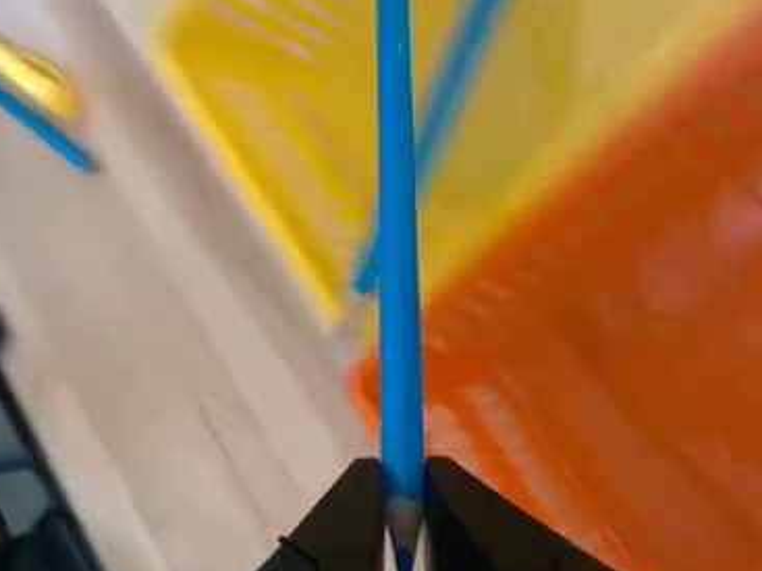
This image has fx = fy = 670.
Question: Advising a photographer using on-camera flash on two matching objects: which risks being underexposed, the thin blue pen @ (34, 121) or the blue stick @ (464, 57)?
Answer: the thin blue pen

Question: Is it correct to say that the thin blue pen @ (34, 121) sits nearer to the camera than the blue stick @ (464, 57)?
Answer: no

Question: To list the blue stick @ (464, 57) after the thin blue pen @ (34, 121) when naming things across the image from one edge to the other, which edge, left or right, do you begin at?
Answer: left

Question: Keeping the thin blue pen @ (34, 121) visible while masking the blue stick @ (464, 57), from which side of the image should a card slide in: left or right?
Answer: right

